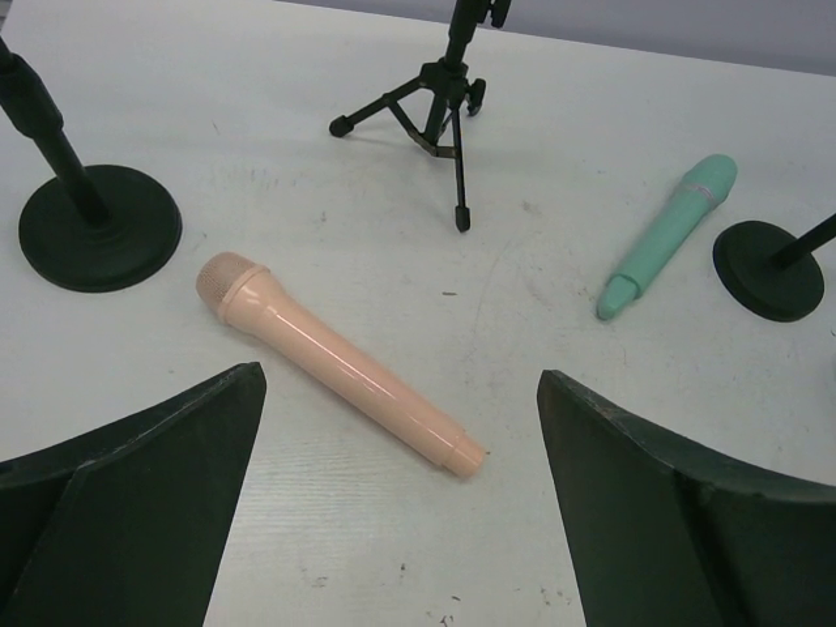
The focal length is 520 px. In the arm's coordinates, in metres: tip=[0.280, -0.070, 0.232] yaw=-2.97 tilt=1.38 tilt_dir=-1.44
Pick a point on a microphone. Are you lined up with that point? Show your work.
Microphone: at (237, 288)
Going straight down, the gripper lands at: (344, 496)
Gap right in the picture ≈ -0.085 m
Gap up in the picture ≈ 0.124 m
Picture right, in the arm's axes = (cos(yaw), sin(yaw)) = (cos(-2.97), sin(-2.97)) = (-0.985, -0.171)
Picture up, in the arm's axes = (-sin(yaw), cos(yaw)) = (0.171, -0.985)
Move = gap right × picture right + gap up × picture up = -0.085 × (-0.985, -0.171) + 0.124 × (0.171, -0.985) = (0.105, -0.108) m
Target = tip + move = (0.280, -0.070) + (0.105, -0.108) = (0.385, -0.178) m
Length of the move = √(0.105² + (-0.108)²) = 0.151 m
Lined up (within 0.02 m)? 0.151 ≥ 0.02, so no
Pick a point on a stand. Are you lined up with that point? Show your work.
Stand: at (442, 77)
Going straight down, the gripper lands at: (344, 496)
Gap right in the picture ≈ 0.046 m
Gap up in the picture ≈ 0.300 m
Picture right, in the arm's axes = (cos(yaw), sin(yaw)) = (cos(-2.97), sin(-2.97)) = (-0.985, -0.171)
Picture up, in the arm's axes = (-sin(yaw), cos(yaw)) = (0.171, -0.985)
Move = gap right × picture right + gap up × picture up = 0.046 × (-0.985, -0.171) + 0.300 × (0.171, -0.985) = (0.006, -0.303) m
Target = tip + move = (0.280, -0.070) + (0.006, -0.303) = (0.286, -0.373) m
Length of the move = √(0.006² + (-0.303)²) = 0.303 m
Lined up (within 0.02 m)? 0.303 ≥ 0.02, so no
